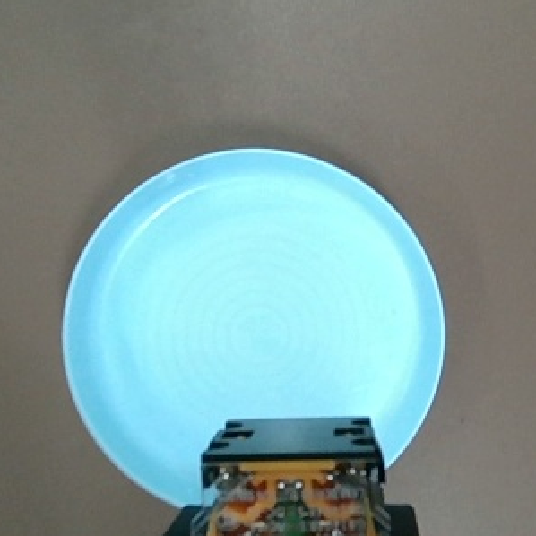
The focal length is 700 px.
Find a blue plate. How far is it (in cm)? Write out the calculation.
Pixel: (253, 284)
Opposite edges: (64, 355), (435, 281)
Size in pixels = √((435 − 64)² + (355 − 281)²) = 378 px
Actual size ≈ 18.5 cm
Distance from the camera = focal length × actual size ÷ size in pixels = 700 × 18.5 ÷ 378 = 34.3 cm
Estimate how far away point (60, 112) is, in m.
0.330
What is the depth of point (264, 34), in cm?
33.4
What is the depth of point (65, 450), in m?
0.356
